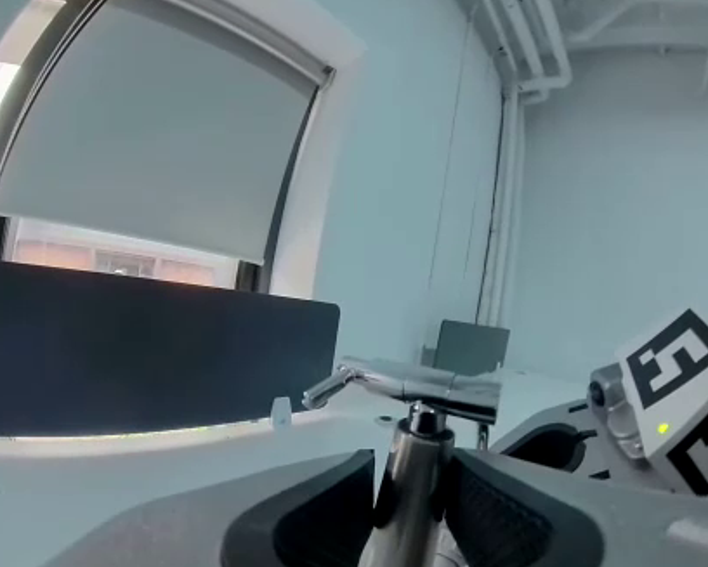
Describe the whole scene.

A gripper with dark pads holds a shiny metal cylinder, with another chrome piece angled across near its top. Behind it are a white surface, a dark panel and a window with its shade mostly pulled down. Pale walls and white pipes fill the background, and a black-and-white patterned marker sits at the right.

Estimate the camera's range to point (x=384, y=132). Use mm.

Depth: 774 mm.

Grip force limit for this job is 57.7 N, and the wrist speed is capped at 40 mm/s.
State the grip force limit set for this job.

The grip force limit is 57.7 N.

Say which is more distant from the camera: point (x=273, y=359) or the point at (x=399, y=552).

That's point (x=273, y=359).

Determine the distance from the point at (x=424, y=387) to the point at (x=399, y=552). Use mm.

roughly 79 mm

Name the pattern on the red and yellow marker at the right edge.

The marker is black and white, with a blocky square pattern.

What's the camera's distance to the point at (x=424, y=387) (mm)?

85 mm or so.

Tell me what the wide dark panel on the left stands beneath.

The wide dark panel stands below the window with the partly lowered blind.

